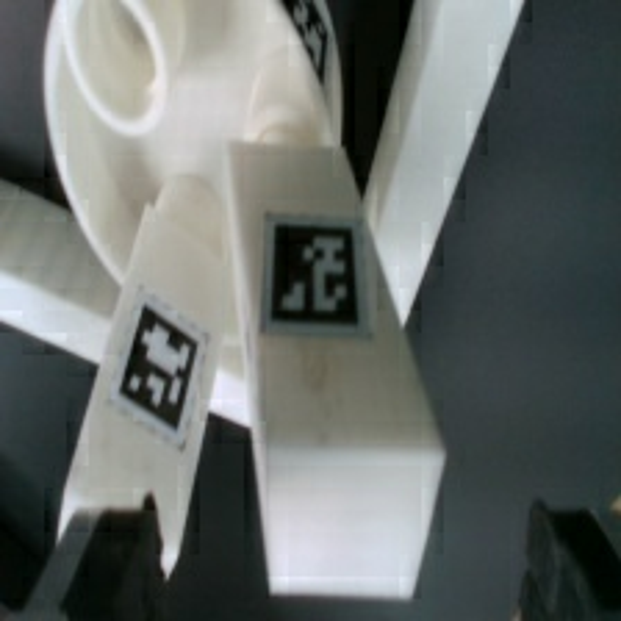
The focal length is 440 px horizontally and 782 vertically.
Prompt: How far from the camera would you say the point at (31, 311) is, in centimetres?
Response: 19.7

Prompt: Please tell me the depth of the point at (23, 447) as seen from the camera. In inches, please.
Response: 11.7

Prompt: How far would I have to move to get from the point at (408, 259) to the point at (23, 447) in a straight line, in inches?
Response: 10.9

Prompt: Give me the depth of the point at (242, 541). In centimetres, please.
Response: 32.5

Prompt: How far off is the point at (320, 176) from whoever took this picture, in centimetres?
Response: 12.5

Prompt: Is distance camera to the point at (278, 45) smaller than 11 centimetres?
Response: no

